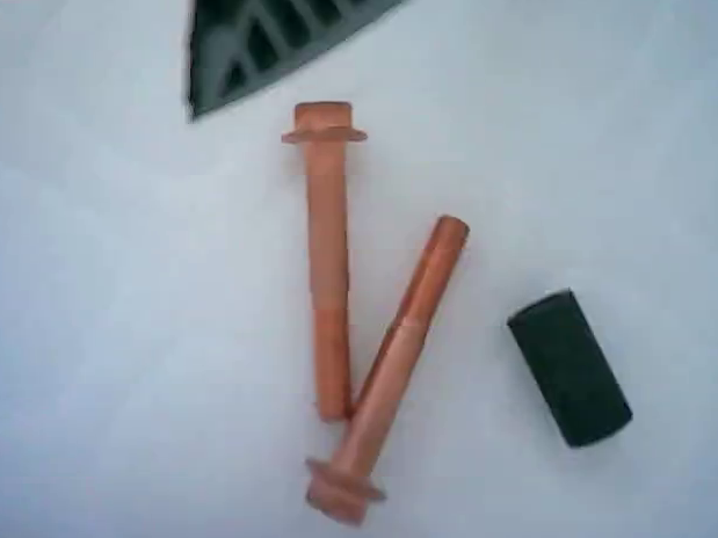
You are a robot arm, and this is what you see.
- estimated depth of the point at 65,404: 11 in
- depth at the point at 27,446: 11 in
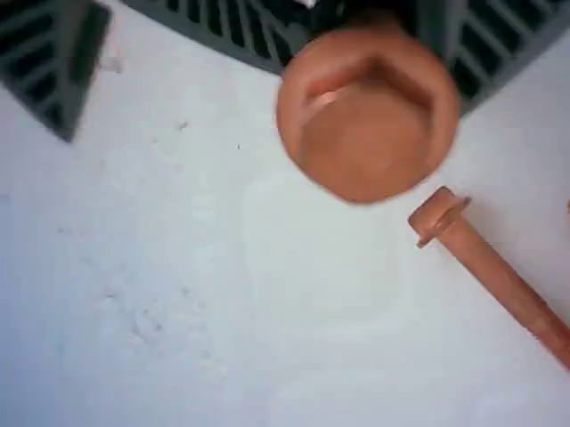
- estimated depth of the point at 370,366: 10 in
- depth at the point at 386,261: 11 in
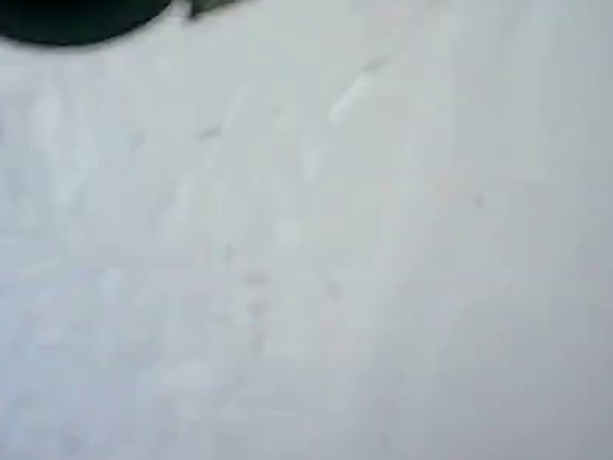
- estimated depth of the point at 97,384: 11 in
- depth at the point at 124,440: 11 in
